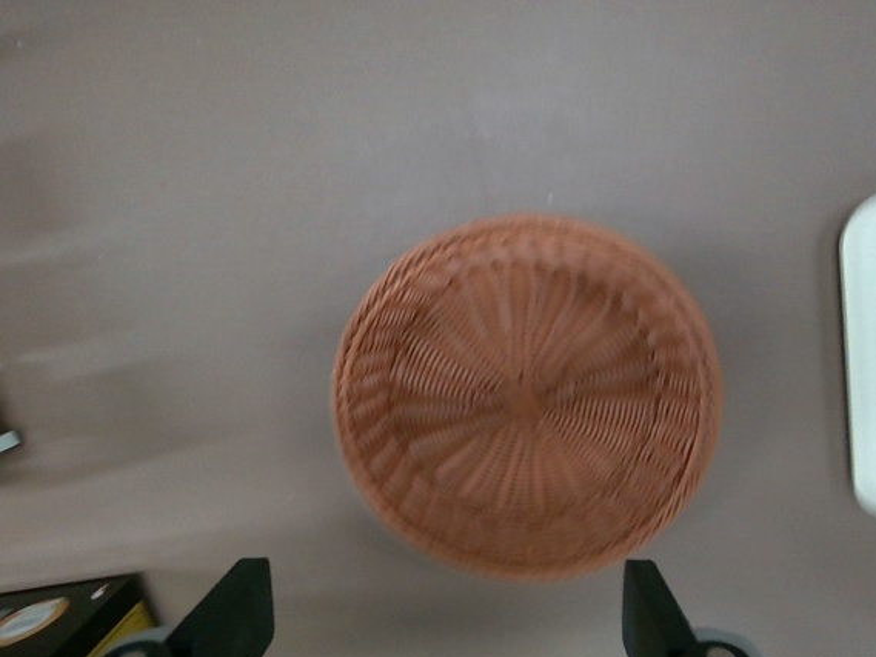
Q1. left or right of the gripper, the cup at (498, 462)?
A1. not in this picture

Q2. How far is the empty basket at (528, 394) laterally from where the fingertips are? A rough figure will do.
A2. 4 cm to the right

